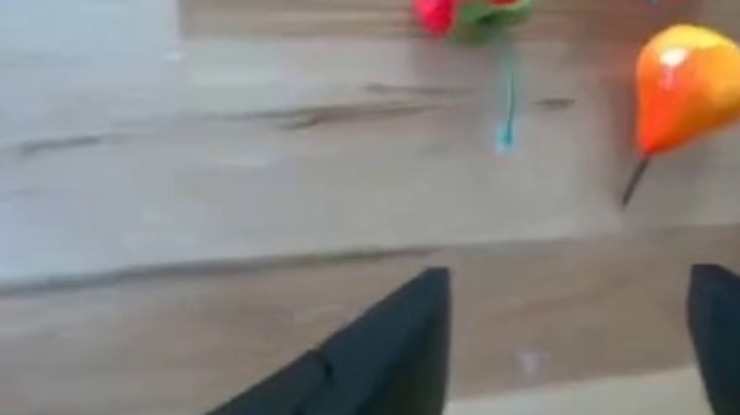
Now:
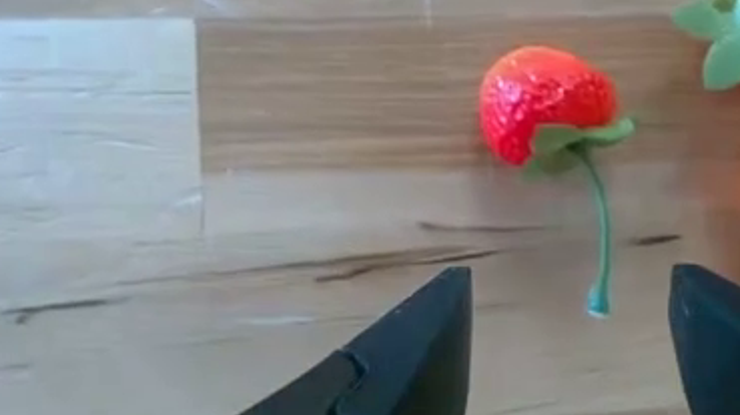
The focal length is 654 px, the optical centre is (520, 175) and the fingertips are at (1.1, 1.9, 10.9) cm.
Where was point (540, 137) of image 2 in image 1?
[459, 12]
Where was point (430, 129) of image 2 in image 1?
[373, 6]
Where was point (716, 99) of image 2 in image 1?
out of view
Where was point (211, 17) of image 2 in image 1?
out of view
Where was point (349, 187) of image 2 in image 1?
[306, 52]
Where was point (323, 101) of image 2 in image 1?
out of view
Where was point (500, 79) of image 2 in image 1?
out of view
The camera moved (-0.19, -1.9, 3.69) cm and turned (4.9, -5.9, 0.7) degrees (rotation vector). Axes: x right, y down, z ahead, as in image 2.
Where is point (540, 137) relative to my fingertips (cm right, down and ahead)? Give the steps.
In image 1: (459, 12)
Lens distortion: small
Without the rotation = (459, 12) rotated by (-4.9, 5.9, -0.7) degrees = (525, 71)
Parallax in y = 71 - 137 = -66 px
Pixels from centre = 71 - 175 = -104 px
Depth = (focal length * move down - pixels from centre * move ahead) / parallax = (654 * (-1.9) - (-104) * 3.69) / (-66) = (-1242.6 - (-383.76)) / (-66) = -858.84 / (-66) = 13.0 cm
Right of the camera = (x - centre x) * depth / focal length = (540 - 520) * 13.0 / 654 = 0.4 cm
Down from the camera = (y - centre y) * depth / focal length = (137 - 175) * 13.0 / 654 = -0.8 cm
Offset = (right, down, depth) - fingertips = (0.4, -0.8, 13.0) - (1.1, 1.9, 10.9) = (-0.7, -2.7, 2.1) cm
Would the fingertips close on that exact spot? no
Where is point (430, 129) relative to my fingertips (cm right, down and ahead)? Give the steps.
In image 1: (373, 6)
Lens distortion: small
Without the rotation = (373, 6) rotated by (-4.9, 5.9, -0.7) degrees = (443, 68)
Parallax in y = 68 - 129 = -61 px
Pixels from centre = 68 - 175 = -107 px
Depth = (focal length * move down - pixels from centre * move ahead) / parallax = (654 * (-1.9) - (-107) * 3.69) / (-61) = (-1242.6 - (-394.83)) / (-61) = -847.77 / (-61) = 13.9 cm
Right of the camera = (x - centre x) * depth / focal length = (430 - 520) * 13.9 / 654 = -1.9 cm
Down from the camera = (y - centre y) * depth / focal length = (129 - 175) * 13.9 / 654 = -1.0 cm
Offset = (right, down, depth) - fingertips = (-1.9, -1.0, 13.9) - (1.1, 1.9, 10.9) = (-3.0, -2.9, 3.0) cm
Would the fingertips close on that exact spot? no
